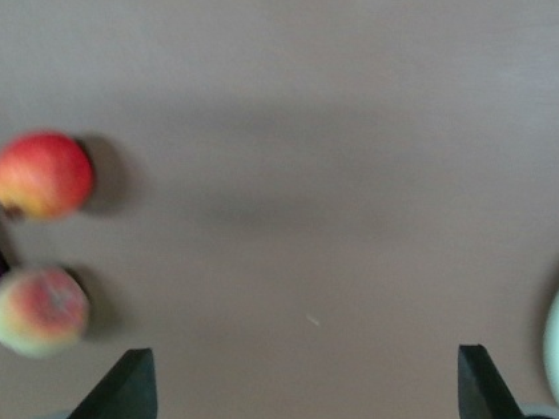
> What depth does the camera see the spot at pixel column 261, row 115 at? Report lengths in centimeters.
46.1 cm
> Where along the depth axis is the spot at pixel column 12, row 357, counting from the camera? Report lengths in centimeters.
58.8 cm
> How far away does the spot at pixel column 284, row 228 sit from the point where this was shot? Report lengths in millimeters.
479 mm
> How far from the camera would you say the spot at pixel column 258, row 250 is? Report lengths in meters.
0.491 m
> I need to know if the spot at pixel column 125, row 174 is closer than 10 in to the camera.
nope
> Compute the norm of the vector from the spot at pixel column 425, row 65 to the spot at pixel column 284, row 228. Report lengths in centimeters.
19.1 cm
